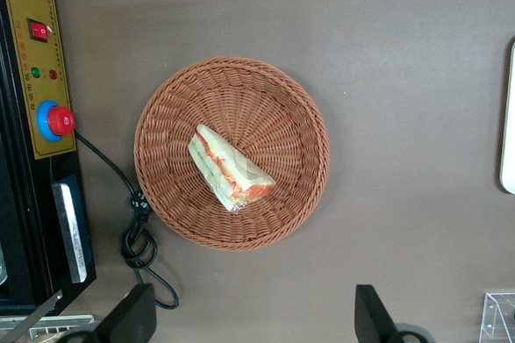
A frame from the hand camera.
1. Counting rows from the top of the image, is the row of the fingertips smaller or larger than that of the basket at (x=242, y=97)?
Larger.
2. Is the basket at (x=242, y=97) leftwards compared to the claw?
Yes.
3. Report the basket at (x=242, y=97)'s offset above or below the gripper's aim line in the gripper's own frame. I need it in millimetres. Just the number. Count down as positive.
-118
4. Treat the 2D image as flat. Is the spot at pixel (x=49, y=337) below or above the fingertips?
Below.
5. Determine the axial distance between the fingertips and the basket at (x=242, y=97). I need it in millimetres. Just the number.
389
